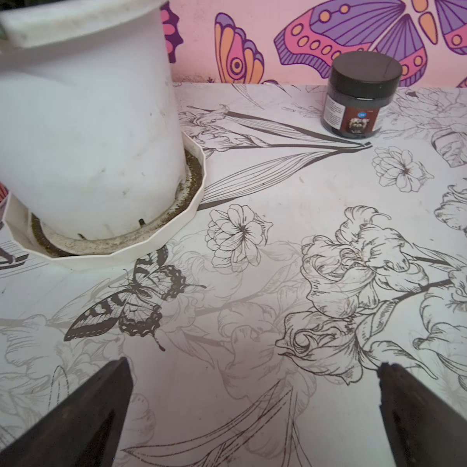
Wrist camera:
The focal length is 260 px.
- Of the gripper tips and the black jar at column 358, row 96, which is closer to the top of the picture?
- The black jar at column 358, row 96.
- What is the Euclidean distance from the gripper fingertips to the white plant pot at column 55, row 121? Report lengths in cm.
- Approximately 15.2 centimeters.
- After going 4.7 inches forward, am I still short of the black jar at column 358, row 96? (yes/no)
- Yes.
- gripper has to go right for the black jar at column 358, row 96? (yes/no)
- Yes.
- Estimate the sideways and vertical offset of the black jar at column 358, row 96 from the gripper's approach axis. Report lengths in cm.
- 10.2 centimeters to the right, 8.1 centimeters up.
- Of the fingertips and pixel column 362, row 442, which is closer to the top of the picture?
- The fingertips.
